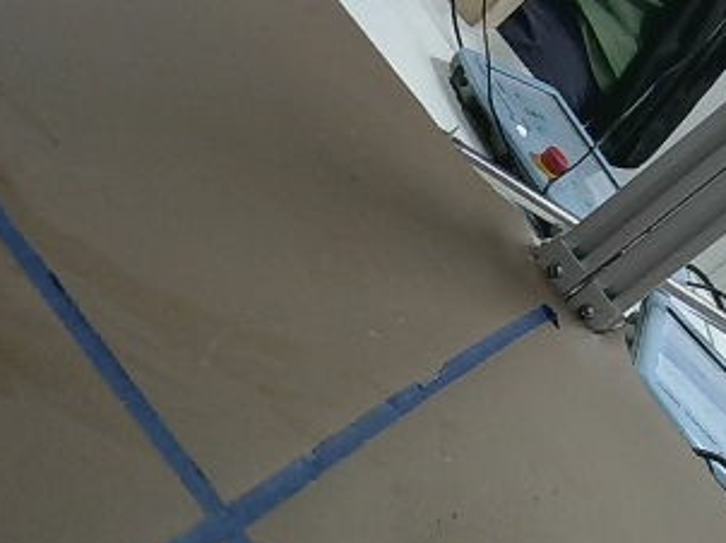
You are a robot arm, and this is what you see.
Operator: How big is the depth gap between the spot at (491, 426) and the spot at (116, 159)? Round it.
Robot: 8cm.
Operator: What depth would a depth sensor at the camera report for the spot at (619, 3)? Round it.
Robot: 155cm.
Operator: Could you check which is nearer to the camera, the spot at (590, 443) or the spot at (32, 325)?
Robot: The spot at (32, 325).
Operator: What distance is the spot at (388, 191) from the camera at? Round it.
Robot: 61cm.
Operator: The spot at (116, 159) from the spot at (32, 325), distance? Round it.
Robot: 11cm.
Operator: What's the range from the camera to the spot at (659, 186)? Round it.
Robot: 65cm.
